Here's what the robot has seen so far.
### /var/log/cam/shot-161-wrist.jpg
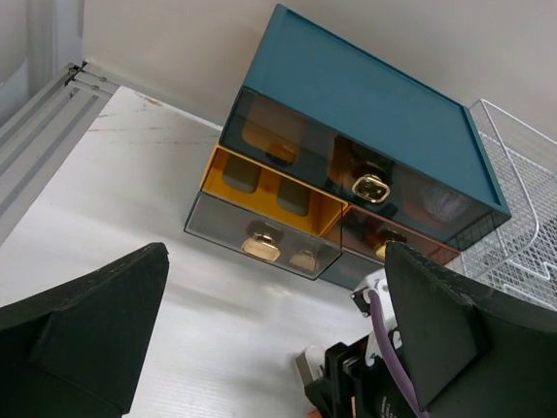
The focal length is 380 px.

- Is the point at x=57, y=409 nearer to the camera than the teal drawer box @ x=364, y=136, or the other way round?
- the point at x=57, y=409
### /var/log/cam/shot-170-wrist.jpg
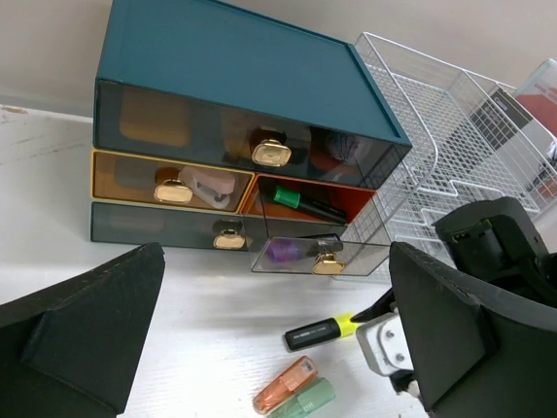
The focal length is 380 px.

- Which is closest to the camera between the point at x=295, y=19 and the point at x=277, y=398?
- the point at x=277, y=398
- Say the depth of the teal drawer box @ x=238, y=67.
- 15.7 inches
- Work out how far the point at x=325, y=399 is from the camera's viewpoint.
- 17.0 inches
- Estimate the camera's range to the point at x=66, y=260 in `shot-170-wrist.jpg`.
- 17.3 inches
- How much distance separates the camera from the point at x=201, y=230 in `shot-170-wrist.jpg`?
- 18.9 inches
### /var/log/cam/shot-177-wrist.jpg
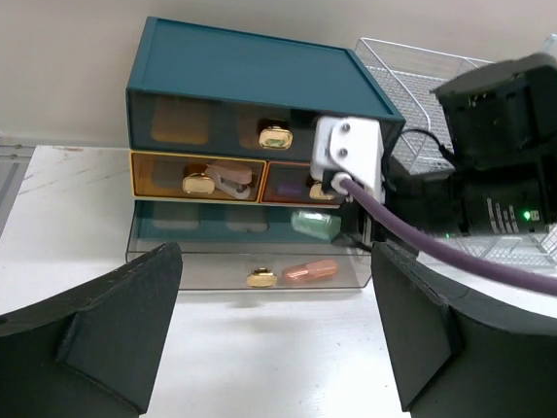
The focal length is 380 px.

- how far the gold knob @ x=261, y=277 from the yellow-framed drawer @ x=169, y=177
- 6.5 inches
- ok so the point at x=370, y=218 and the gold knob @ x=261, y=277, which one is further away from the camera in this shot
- the gold knob @ x=261, y=277
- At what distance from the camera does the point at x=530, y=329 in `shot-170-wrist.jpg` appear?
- 2.4 inches
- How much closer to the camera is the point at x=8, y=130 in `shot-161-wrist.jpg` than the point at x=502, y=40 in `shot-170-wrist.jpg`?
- 7.0 inches
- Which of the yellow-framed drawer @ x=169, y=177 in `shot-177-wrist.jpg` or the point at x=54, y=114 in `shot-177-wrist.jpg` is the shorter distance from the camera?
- the yellow-framed drawer @ x=169, y=177 in `shot-177-wrist.jpg`
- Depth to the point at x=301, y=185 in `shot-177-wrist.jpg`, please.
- 20.2 inches
